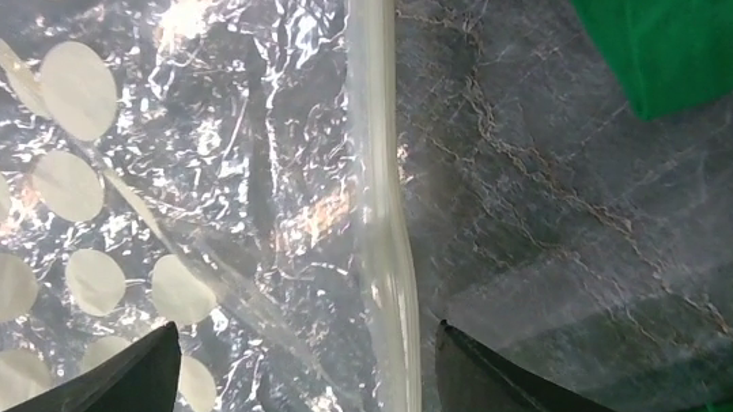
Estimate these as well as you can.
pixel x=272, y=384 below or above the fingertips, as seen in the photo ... below
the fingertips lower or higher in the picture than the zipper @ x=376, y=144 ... lower
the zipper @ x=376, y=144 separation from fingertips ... 5.7 cm
